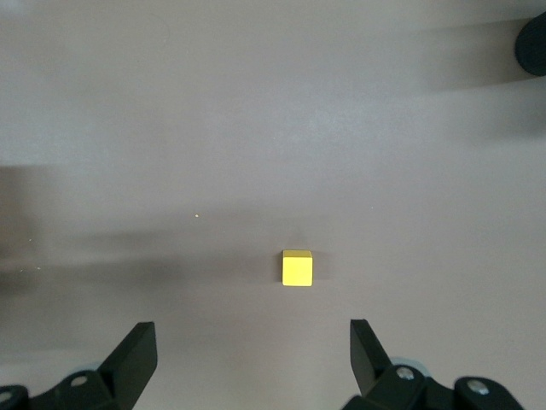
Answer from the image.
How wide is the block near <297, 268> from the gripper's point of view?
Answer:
0.051 m
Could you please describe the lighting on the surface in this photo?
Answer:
Soft, with faint shadows
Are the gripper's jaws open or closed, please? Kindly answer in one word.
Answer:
Open
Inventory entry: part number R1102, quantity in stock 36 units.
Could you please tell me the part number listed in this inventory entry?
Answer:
The part number listed is R1102.
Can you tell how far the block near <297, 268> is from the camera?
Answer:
0.554 m
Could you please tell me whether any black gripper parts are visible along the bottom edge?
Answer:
Yes, on both sides
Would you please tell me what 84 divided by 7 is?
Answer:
84 divided by 7 is 12.
